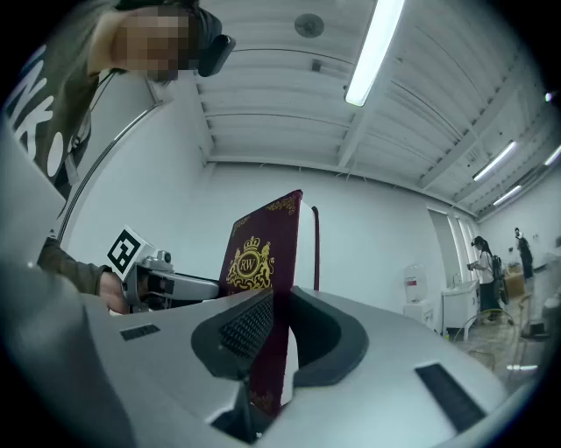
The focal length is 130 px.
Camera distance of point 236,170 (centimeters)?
Roughly 174.7 cm
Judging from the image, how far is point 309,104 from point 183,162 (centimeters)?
Roughly 150.4 cm
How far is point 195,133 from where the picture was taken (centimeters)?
Roughly 122.9 cm
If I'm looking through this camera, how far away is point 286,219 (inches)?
Roughly 5.4 in
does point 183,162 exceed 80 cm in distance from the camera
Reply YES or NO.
YES
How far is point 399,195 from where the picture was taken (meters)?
Roughly 1.845 m
